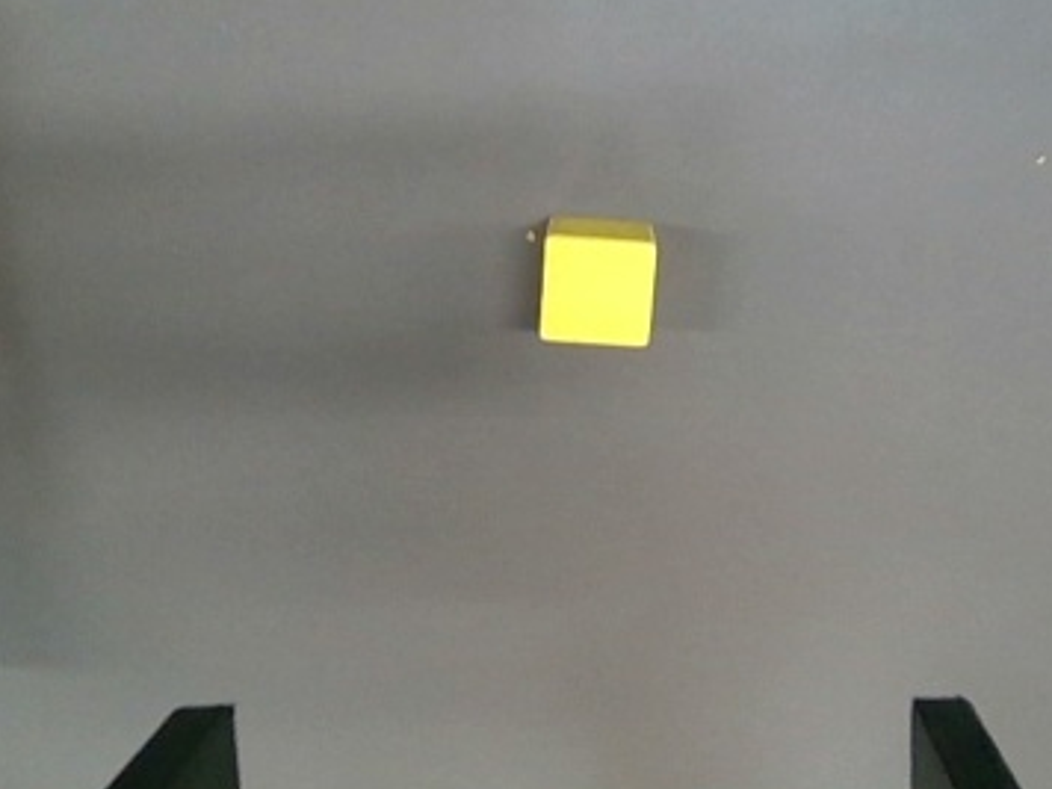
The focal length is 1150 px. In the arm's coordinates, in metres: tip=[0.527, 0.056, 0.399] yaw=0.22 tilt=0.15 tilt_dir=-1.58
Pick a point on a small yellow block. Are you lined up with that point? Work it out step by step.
Small yellow block: at (601, 258)
Going straight down, the gripper lands at: (645, 232)
Gap right in the image ≈ -0.018 m
Gap up in the image ≈ -0.009 m
Image right, in the arm's axes = (cos(yaw), sin(yaw)) = (cos(0.22), sin(0.22)) = (0.976, 0.218)
Image up, in the arm's axes = (-sin(yaw), cos(yaw)) = (-0.218, 0.976)
Move = gap right · image right + gap up · image up = -0.018 · (0.976, 0.218) + (-0.009) · (-0.218, 0.976) = (-0.016, -0.013) m
Target = tip + move = (0.527, 0.056) + (-0.016, -0.013) = (0.511, 0.043) m
Length of the move = √((-0.016)² + (-0.013)²) = 0.021 m
Lined up (within 0.02 m)? 0.021 ≥ 0.02, so no
